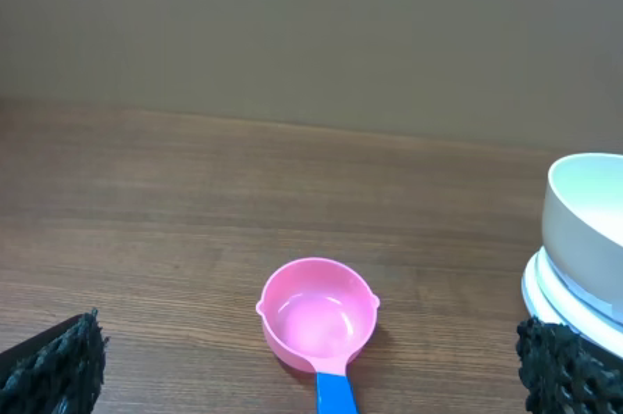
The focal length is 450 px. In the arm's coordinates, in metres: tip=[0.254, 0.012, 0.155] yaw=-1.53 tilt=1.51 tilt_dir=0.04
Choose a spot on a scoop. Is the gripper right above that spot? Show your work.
Scoop: pixel (316, 324)
Spot straight below the gripper: below the image
Error right in the image ≈ 0.008 m
Error up in the image ≈ 0.153 m
Image right, in the arm's axes = (cos(yaw), sin(yaw)) = (cos(-1.53), sin(-1.53)) = (0.041, -0.999)
Image up, in the arm's axes = (-sin(yaw), cos(yaw)) = (0.999, 0.041)
Move = error right × image right + error up × image up = 0.008 × (0.041, -0.999) + 0.153 × (0.999, 0.041) = (0.153, -0.002) m
New position = tip + move = (0.254, 0.012) + (0.153, -0.002) = (0.407, 0.010) m
Distance to move = √(0.153² + (-0.002)²) = 0.153 m
Lined up (within 0.02 m)? 0.153 ≥ 0.02, so no
